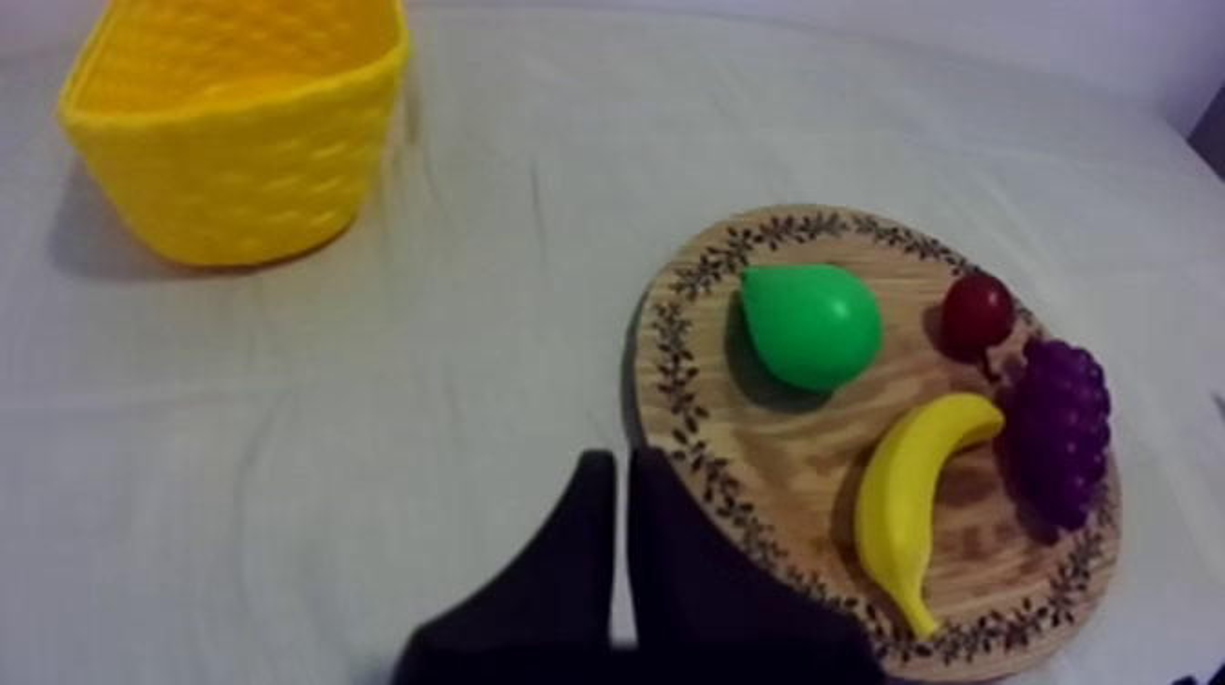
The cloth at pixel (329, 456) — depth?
Somewhere near 30.8 cm.
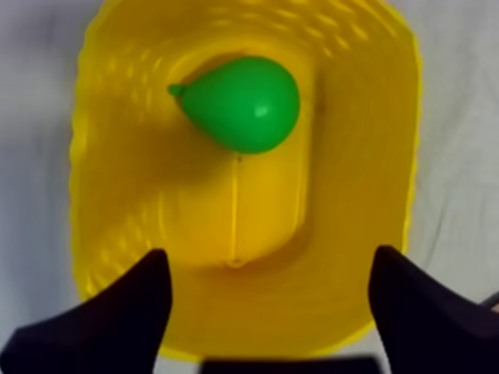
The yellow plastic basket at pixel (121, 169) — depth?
Somewhere near 23.5 cm.
